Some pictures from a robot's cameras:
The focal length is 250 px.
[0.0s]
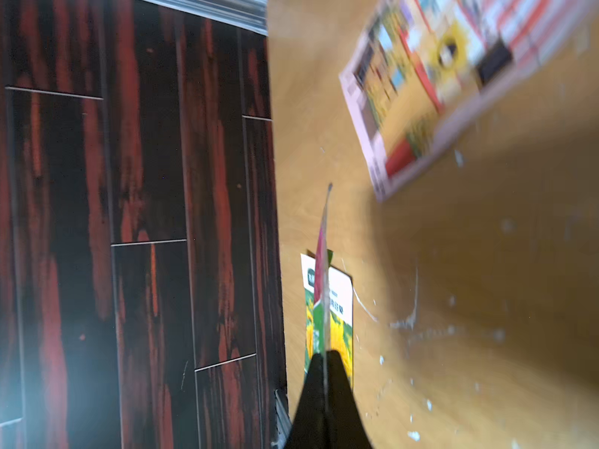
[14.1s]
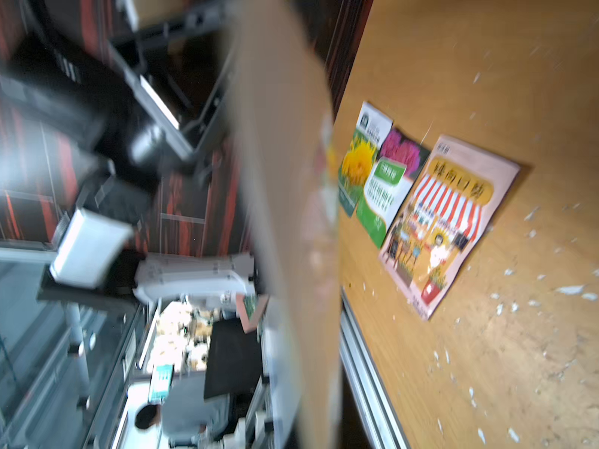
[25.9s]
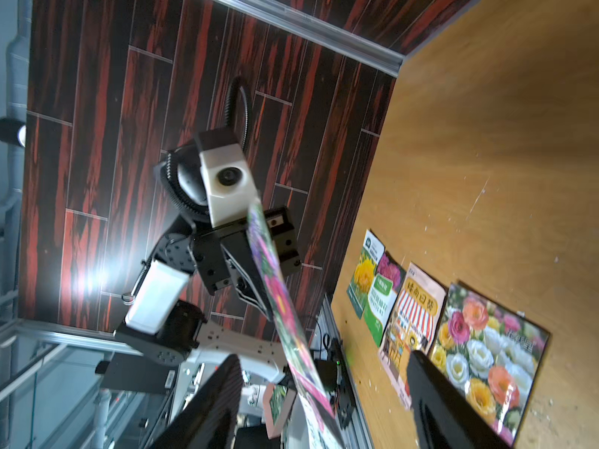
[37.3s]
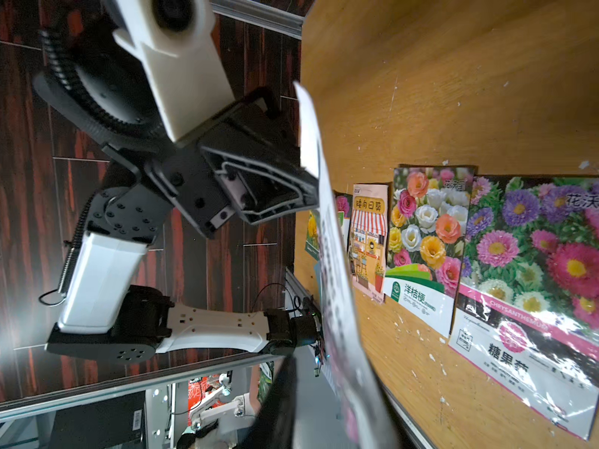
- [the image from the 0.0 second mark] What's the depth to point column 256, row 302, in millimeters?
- 527 millimeters.
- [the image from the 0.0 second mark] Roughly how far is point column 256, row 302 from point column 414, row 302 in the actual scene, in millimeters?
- 417 millimeters.
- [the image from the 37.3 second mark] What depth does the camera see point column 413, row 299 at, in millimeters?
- 316 millimeters.
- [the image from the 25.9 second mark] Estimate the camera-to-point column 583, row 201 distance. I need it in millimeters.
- 192 millimeters.
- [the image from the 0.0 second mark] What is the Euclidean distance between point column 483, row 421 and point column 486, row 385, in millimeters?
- 18 millimeters.
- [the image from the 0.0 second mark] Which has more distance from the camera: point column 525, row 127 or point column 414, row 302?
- Point column 414, row 302.
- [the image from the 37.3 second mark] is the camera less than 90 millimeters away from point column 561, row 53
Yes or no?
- No.
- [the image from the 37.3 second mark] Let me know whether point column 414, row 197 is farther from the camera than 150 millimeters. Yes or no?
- Yes.
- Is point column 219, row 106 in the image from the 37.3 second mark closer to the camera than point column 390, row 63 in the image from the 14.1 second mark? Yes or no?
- Yes.
